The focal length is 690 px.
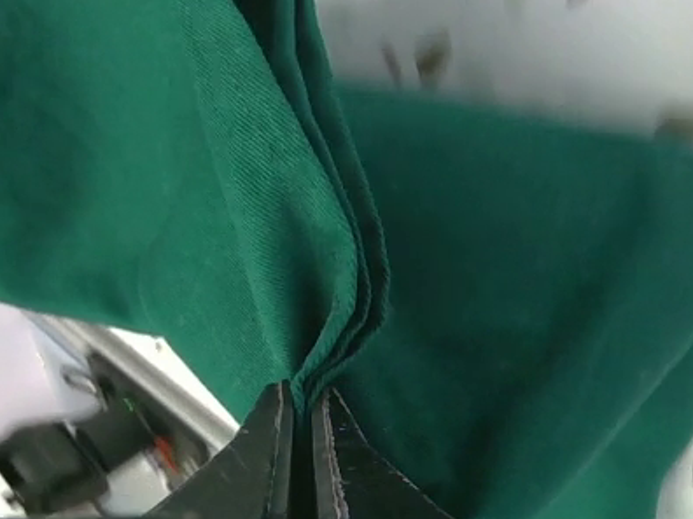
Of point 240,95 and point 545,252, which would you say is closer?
point 240,95

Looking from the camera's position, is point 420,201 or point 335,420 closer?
point 335,420

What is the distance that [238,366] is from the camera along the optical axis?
16.9 centimetres

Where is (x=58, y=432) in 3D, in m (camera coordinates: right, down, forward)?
(-0.255, 0.153, 0.586)

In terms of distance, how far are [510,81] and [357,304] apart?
13.3cm

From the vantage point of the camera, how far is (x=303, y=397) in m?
0.127

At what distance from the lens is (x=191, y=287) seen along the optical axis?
18.6 cm

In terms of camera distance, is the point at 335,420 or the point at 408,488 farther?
the point at 335,420

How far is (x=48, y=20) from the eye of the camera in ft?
0.659

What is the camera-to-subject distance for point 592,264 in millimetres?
212

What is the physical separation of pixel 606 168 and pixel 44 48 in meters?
0.172

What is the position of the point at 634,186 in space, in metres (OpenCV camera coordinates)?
(0.084, -0.021, 0.207)

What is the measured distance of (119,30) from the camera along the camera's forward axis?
0.611ft

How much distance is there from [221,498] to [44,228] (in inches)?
7.04

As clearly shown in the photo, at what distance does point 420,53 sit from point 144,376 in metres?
0.461

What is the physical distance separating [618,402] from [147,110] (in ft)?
0.523

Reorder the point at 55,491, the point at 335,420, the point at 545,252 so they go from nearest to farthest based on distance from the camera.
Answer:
the point at 335,420, the point at 545,252, the point at 55,491

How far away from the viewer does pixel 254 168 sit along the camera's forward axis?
13.9cm

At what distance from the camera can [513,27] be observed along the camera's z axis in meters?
0.227

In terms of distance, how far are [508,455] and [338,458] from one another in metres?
0.118

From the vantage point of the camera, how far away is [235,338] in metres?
0.171

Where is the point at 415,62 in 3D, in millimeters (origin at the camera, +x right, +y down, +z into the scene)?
(25, -72, 259)

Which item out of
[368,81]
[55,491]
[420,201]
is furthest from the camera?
[55,491]
